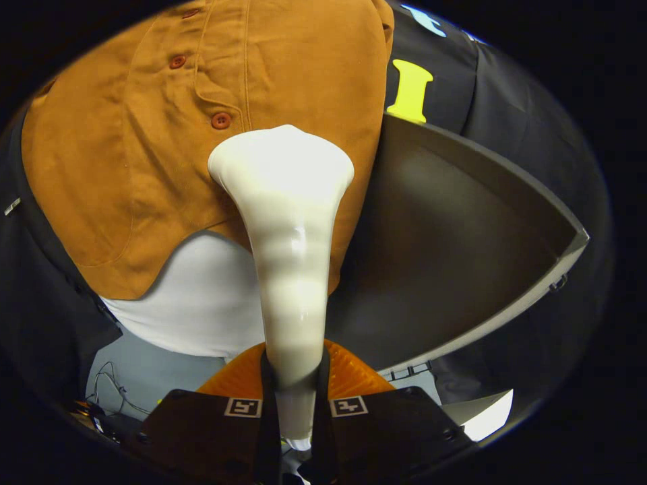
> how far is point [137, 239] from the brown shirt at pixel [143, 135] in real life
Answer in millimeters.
113 millimeters
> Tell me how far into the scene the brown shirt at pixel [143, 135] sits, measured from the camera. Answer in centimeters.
10.8 centimeters
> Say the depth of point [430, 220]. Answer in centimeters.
11.9 centimeters
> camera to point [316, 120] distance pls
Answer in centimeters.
14.1 centimeters
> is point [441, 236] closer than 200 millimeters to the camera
Yep
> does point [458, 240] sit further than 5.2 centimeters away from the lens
Yep
